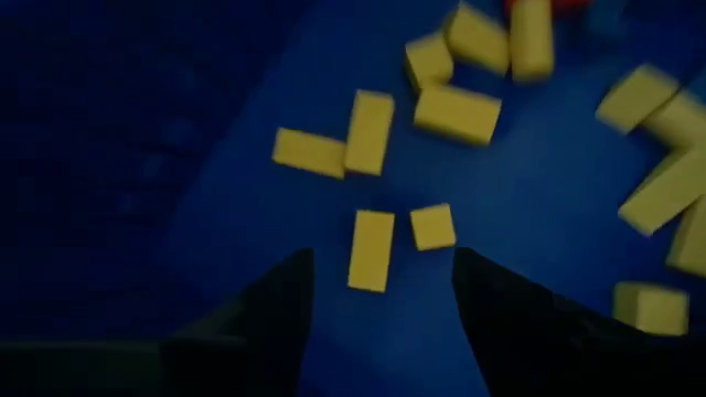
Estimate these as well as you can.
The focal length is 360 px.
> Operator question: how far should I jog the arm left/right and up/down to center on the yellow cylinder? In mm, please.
right: 125 mm / up: 71 mm
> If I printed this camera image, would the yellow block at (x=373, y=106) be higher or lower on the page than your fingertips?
higher
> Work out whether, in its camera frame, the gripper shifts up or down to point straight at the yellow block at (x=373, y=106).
up
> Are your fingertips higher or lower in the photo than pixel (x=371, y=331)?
higher
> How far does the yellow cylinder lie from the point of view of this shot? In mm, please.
271 mm
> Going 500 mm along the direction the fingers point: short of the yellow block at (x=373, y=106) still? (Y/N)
N
